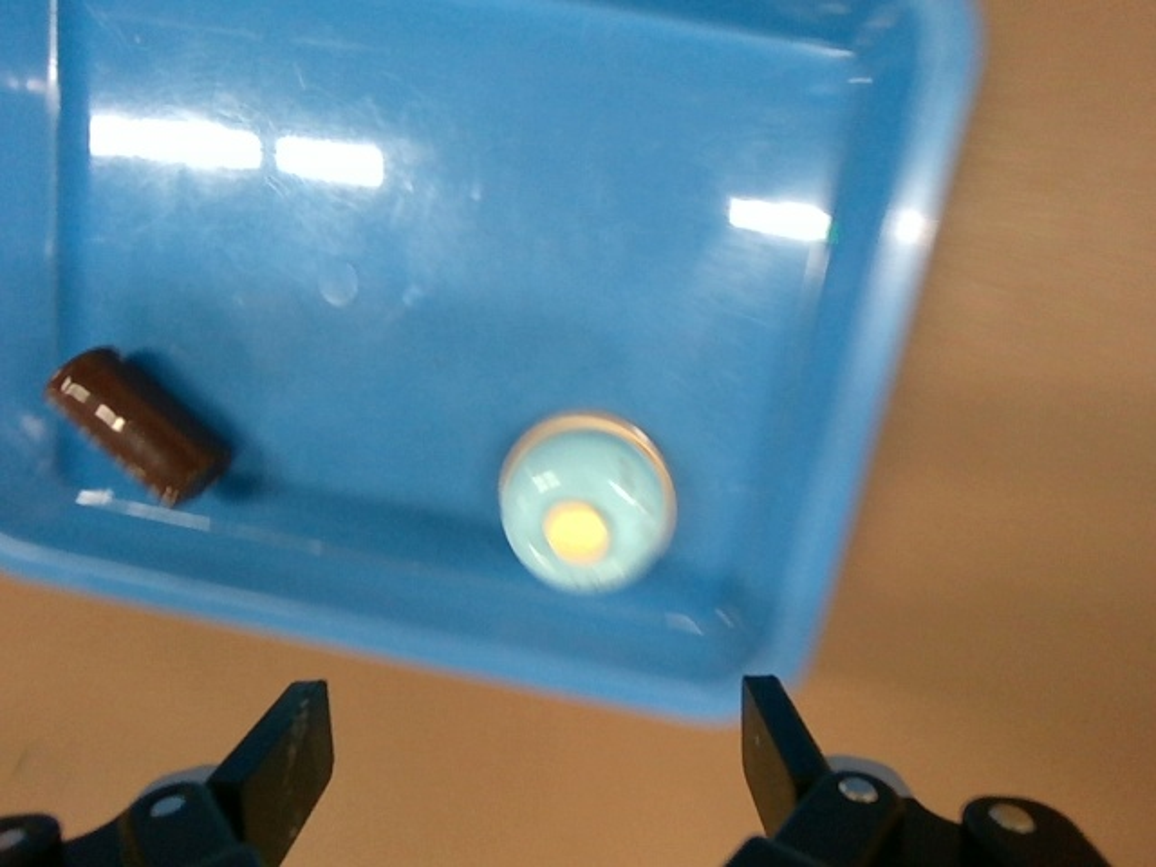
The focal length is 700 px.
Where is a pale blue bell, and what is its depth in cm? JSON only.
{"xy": [586, 499], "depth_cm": 23.2}
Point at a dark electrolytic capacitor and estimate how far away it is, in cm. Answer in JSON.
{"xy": [139, 427], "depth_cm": 25.7}
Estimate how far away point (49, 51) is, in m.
0.249
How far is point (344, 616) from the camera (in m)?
0.267
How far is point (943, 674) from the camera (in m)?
0.281
